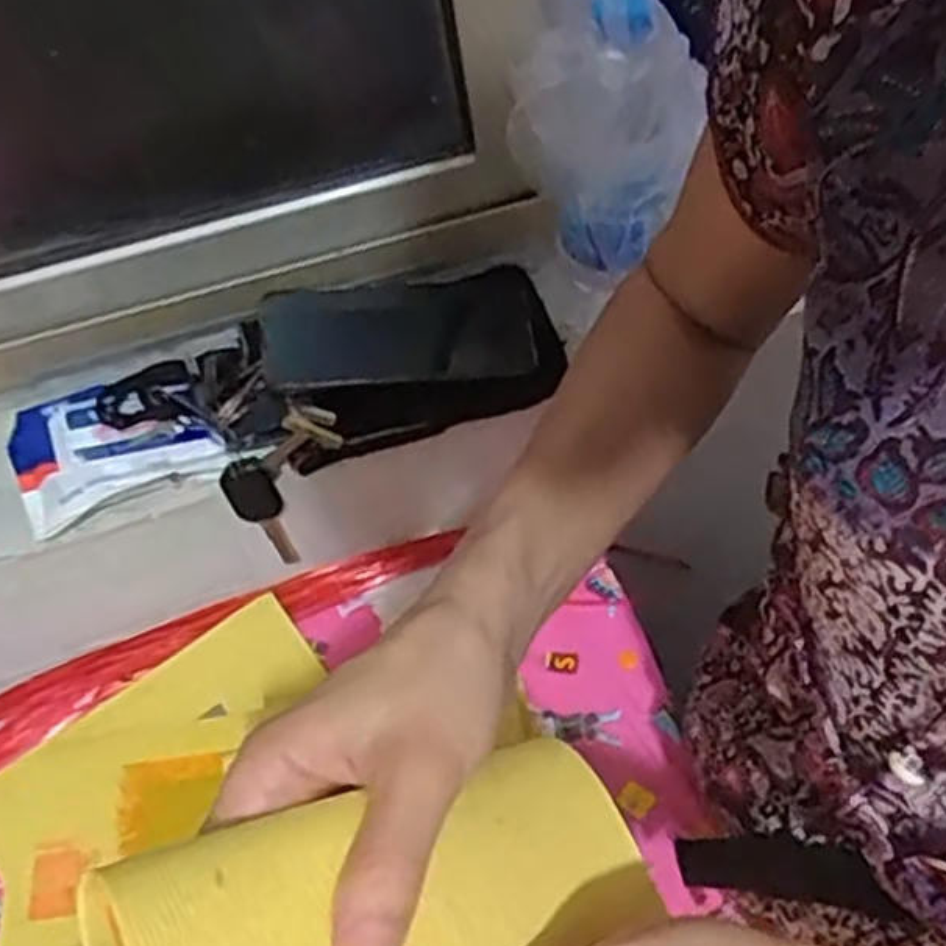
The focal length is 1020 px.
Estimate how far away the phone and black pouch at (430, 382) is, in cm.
66.7
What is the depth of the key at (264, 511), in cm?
66.4
